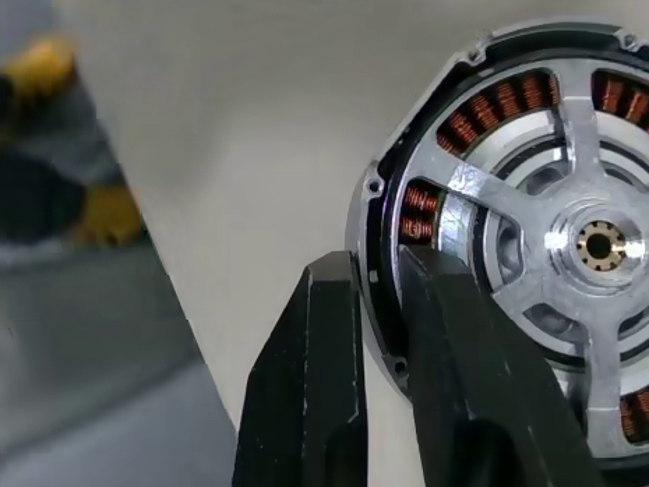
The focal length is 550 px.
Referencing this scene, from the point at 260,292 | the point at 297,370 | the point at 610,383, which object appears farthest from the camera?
the point at 260,292

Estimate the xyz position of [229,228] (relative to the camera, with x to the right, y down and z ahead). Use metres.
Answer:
(-0.026, -0.004, 0.150)

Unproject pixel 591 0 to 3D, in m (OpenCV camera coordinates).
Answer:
(0.071, -0.065, 0.142)

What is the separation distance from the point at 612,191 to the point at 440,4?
7.9 centimetres

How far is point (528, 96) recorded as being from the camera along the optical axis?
10.0 centimetres

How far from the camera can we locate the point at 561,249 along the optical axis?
0.098m

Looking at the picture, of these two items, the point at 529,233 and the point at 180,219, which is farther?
the point at 180,219

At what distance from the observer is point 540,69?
0.317 feet

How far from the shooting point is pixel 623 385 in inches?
3.86

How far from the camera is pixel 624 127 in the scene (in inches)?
3.84

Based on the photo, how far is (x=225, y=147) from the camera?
0.152 meters

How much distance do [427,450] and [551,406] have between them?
19mm

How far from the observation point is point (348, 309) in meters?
0.076

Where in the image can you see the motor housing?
(570, 250)

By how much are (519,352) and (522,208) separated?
0.036 m

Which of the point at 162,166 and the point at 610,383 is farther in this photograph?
the point at 162,166

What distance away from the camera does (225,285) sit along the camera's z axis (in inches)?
5.85

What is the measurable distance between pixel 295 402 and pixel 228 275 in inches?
3.44
